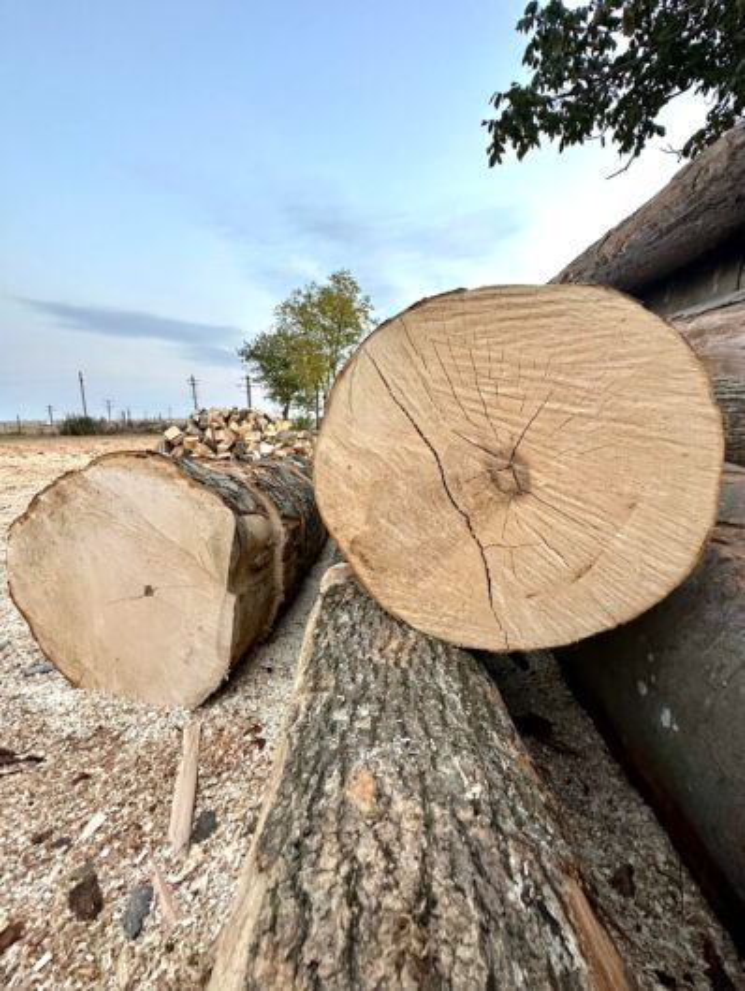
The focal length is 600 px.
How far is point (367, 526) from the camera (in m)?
0.96
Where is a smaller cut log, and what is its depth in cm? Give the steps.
Location: (161, 569)
Edge pixels: (23, 614), (319, 520)
Size in the image = sqrt((319 - 23)^2 + (614 - 520)^2) = 311 px
Actual size: about 63.1 cm
Distance = focal length * actual size / size in the image = 600 * 63.1 / 311 = 121.7 cm
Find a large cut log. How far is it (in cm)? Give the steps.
Location: (521, 462)
Edge pixels: (319, 492), (719, 436)
Size in the image = sqrt((719 - 319)^2 + (492 - 436)^2) = 404 px
Actual size: about 59.2 cm
Distance = focal length * actual size / size in the image = 600 * 59.2 / 404 = 87.9 cm
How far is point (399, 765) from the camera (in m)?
0.74
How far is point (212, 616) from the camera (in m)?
1.19
